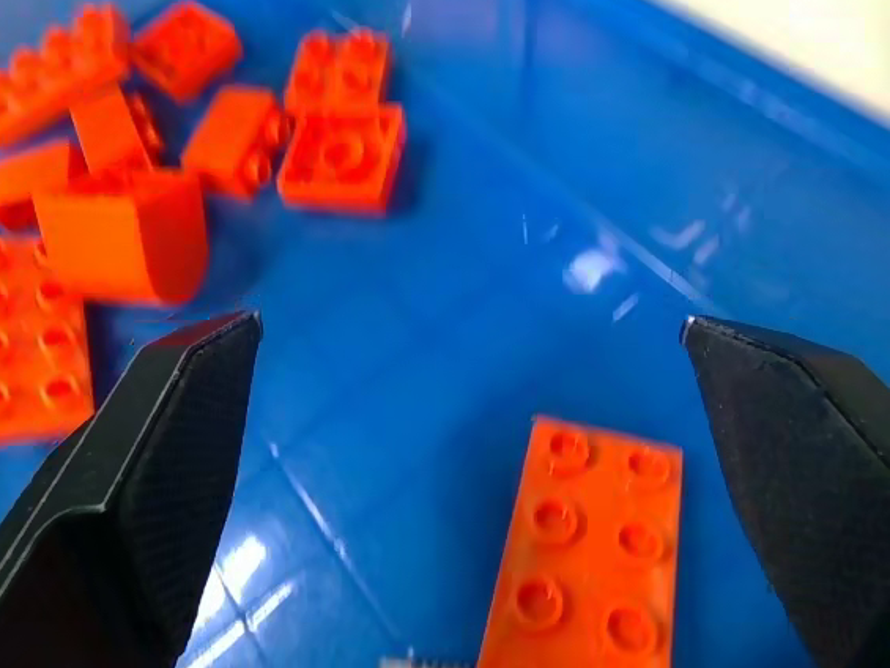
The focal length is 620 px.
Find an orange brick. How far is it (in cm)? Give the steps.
Location: (583, 594)
Edges: (506, 543), (673, 580)
Size in pixels = sqrt((673 - 506)^2 + (580 - 543)^2) = 171 px
Real size: about 3.1 cm
Depth = focal length * real size / size in pixels = 620 * 3.1 / 171 = 11.2 cm
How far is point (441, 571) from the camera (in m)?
0.133
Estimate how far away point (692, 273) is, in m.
0.151
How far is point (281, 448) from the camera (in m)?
0.154
